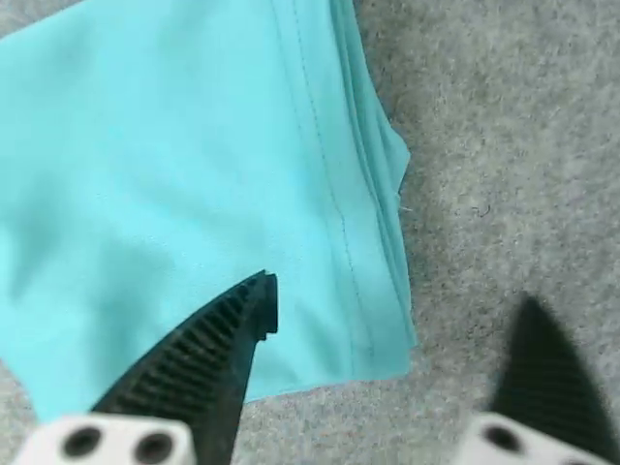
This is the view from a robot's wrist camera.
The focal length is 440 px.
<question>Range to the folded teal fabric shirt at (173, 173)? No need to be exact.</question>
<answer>165 millimeters.</answer>
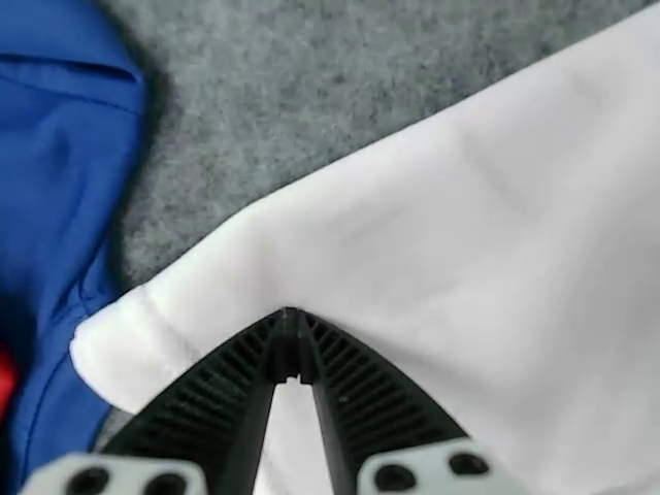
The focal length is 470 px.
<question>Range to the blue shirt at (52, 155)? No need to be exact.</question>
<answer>112 millimeters.</answer>
